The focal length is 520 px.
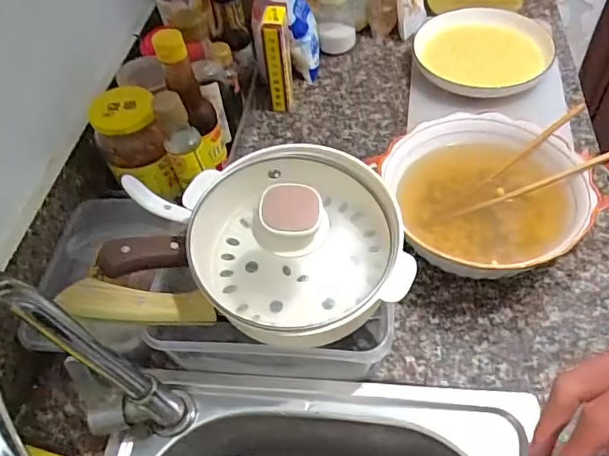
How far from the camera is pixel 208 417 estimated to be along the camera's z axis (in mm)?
453

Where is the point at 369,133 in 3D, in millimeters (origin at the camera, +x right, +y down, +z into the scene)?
(83, -120, 656)

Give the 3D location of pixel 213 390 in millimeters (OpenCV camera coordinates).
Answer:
(-82, 147, 463)

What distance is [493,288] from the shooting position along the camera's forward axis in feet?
1.647

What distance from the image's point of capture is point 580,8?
1.214 meters

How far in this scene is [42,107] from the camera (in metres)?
0.814

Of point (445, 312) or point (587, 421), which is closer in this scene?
point (587, 421)

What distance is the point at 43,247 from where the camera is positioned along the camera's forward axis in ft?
1.642

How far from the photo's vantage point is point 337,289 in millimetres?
445

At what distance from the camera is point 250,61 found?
69.3cm

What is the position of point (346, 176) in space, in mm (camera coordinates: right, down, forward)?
(36, -44, 443)

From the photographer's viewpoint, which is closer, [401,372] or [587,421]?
[587,421]

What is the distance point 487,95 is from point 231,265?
0.410 meters

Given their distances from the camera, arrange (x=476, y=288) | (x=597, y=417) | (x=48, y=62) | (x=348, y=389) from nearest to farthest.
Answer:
(x=597, y=417) < (x=348, y=389) < (x=476, y=288) < (x=48, y=62)

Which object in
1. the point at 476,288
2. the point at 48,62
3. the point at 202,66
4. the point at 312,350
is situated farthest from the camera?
the point at 48,62

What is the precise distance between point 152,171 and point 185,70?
108 mm

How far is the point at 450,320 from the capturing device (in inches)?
19.13

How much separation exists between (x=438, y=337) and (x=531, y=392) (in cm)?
9.2

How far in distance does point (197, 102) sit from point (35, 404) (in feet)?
1.093

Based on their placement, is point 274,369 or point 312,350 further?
point 274,369

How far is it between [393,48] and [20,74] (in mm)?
545

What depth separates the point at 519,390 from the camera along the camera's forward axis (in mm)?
438

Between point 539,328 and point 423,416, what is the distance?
143 mm
